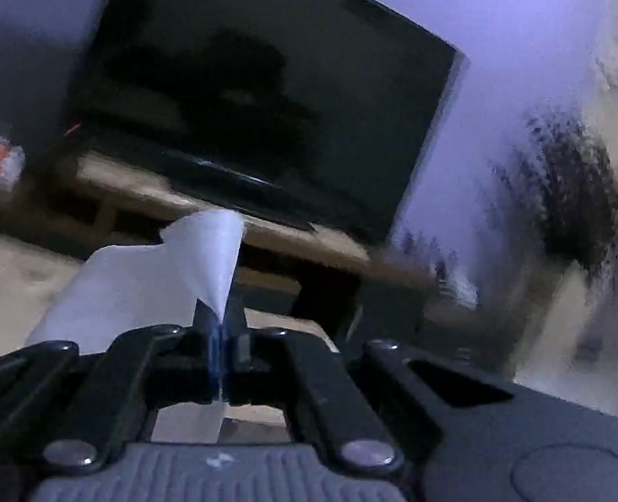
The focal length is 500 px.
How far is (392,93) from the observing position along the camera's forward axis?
1.49 m

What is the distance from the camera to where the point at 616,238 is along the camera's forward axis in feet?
6.01

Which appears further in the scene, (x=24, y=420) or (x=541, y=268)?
(x=541, y=268)

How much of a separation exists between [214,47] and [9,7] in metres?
0.68

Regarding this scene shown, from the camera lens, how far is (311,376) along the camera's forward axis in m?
0.08

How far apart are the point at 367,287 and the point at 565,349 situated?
2035mm

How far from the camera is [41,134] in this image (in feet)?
4.54

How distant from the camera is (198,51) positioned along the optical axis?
1.22m

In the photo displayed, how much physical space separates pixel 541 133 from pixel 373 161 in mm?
1059

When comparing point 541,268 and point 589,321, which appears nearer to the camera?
point 541,268

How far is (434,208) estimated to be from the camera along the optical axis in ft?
6.79

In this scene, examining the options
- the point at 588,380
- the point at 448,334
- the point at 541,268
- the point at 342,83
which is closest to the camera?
the point at 342,83

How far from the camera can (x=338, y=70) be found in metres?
1.40

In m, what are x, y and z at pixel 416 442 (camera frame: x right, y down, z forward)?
(0.016, 0.028, 0.070)

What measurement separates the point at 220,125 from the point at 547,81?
5.292 ft

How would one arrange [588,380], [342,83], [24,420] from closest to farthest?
[24,420], [342,83], [588,380]

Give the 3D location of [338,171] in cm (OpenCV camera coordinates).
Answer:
(9.0, -23.6, 152.2)

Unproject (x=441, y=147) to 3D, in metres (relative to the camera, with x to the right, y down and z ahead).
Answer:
(0.546, -0.401, 1.977)

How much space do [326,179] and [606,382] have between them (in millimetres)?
2664

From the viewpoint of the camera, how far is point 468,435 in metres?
0.06

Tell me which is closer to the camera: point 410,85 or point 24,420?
point 24,420

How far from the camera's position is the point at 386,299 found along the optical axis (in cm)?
158.3

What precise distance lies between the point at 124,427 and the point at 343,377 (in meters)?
0.04
